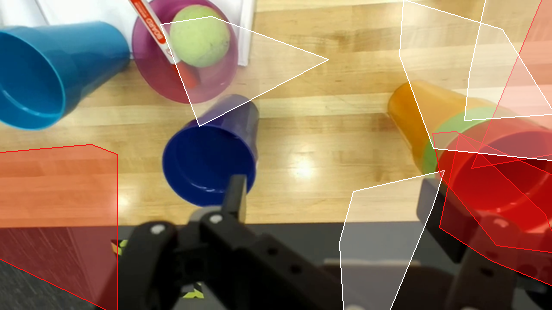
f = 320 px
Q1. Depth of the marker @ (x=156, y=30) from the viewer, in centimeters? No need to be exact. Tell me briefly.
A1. 33 centimetres or so.

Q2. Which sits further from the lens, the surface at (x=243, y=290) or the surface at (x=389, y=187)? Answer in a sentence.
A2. I'd go with the surface at (x=389, y=187).

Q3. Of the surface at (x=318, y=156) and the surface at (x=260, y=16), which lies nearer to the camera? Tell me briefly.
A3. The surface at (x=260, y=16).

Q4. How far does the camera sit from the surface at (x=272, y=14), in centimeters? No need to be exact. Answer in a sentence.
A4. I'd say 37 centimetres.

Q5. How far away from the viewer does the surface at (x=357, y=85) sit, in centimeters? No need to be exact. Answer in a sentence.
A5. The surface at (x=357, y=85) sits about 40 centimetres away.

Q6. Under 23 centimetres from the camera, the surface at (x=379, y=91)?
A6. No

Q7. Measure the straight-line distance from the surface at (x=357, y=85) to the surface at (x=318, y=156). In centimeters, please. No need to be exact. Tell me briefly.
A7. Around 11 centimetres, point to point.

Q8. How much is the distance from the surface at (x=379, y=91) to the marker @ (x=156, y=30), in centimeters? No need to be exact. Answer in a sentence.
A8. The distance is about 27 centimetres.

